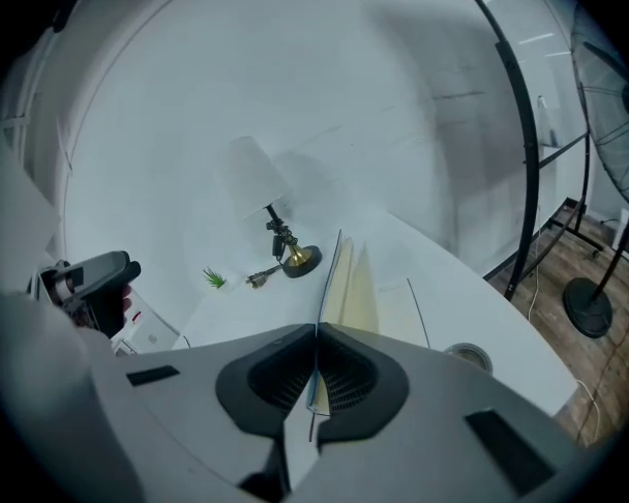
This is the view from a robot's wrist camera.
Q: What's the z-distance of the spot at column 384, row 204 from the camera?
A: 50.4 cm
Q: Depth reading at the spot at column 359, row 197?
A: 49.3 cm
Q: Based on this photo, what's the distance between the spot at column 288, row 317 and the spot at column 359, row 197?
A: 42.2 cm
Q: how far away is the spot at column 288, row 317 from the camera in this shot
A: 35.3 cm
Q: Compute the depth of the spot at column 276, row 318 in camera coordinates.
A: 36.7 cm
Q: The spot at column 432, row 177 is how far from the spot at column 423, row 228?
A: 20.2 cm
